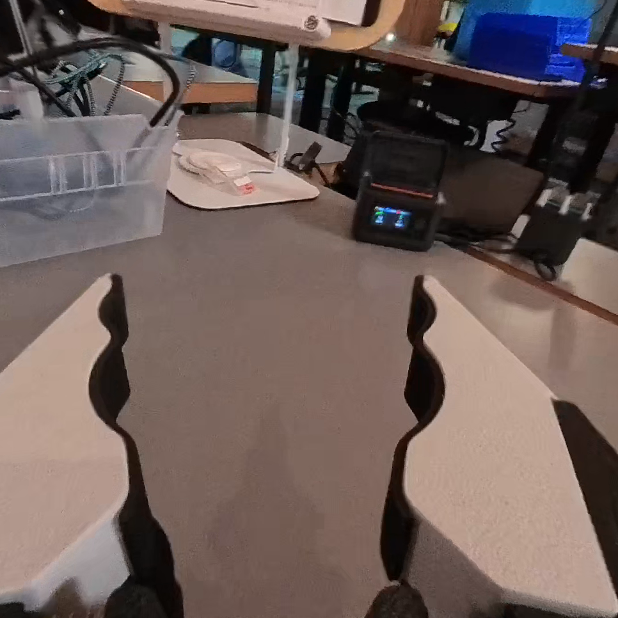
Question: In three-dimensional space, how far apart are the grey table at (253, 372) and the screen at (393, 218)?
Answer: Straight line: 0.24 m.

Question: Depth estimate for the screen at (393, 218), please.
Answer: It's 0.48 m away.

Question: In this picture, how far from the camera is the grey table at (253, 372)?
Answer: Around 0.30 m.

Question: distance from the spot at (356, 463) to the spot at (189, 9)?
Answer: Approximately 0.46 m.

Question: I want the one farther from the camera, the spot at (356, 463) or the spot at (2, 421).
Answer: The more distant is the spot at (356, 463).

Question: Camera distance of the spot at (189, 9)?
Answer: Close to 0.50 m.

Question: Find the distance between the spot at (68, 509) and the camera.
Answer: Somewhere near 0.07 m.

